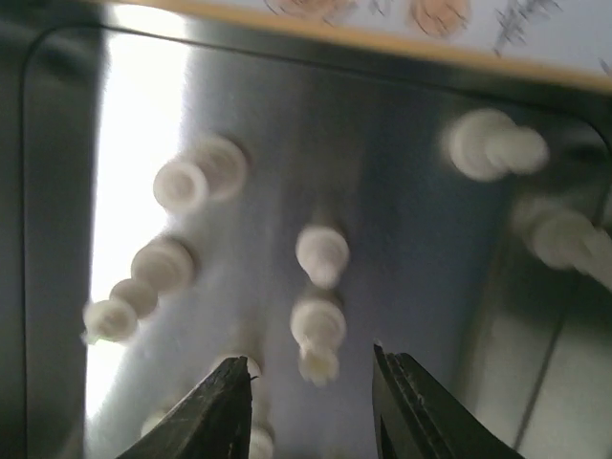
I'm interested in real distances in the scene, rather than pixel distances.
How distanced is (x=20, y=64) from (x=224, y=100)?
6.0 centimetres

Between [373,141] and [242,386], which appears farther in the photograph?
[373,141]

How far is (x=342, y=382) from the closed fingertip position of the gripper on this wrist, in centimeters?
5.4

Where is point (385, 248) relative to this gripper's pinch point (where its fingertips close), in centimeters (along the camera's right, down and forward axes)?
(2.2, -2.9, 3.7)

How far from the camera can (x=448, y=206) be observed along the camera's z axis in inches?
5.03

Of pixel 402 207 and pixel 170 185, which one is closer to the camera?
pixel 170 185

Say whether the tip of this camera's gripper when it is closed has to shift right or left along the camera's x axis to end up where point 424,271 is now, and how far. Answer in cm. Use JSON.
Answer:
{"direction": "right", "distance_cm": 3.5}

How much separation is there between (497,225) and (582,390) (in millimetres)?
72

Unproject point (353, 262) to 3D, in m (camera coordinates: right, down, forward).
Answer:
(0.015, 0.011, 0.133)

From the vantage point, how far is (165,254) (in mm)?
125

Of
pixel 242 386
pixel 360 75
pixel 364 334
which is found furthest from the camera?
pixel 364 334

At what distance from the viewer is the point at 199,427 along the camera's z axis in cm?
6.2

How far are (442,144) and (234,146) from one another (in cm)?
6.2

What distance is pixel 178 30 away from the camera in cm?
11.5

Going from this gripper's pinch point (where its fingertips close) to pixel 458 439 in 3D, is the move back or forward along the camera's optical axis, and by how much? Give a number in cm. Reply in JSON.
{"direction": "back", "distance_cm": 3.8}

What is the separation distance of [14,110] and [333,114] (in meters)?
0.095

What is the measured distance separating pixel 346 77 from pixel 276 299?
0.073 meters

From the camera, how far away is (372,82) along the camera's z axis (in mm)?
120

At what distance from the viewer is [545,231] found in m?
0.124

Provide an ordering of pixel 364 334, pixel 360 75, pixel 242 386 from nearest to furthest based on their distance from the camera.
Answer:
1. pixel 242 386
2. pixel 360 75
3. pixel 364 334

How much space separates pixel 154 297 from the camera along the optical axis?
110 millimetres

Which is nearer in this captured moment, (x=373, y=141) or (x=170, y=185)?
(x=170, y=185)

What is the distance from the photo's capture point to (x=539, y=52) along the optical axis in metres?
0.121

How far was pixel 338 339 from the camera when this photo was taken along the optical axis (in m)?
0.136

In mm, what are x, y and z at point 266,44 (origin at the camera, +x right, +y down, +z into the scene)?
(-11, -52, 115)

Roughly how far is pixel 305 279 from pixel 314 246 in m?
0.014

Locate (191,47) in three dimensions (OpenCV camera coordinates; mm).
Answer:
(-33, -53, 119)
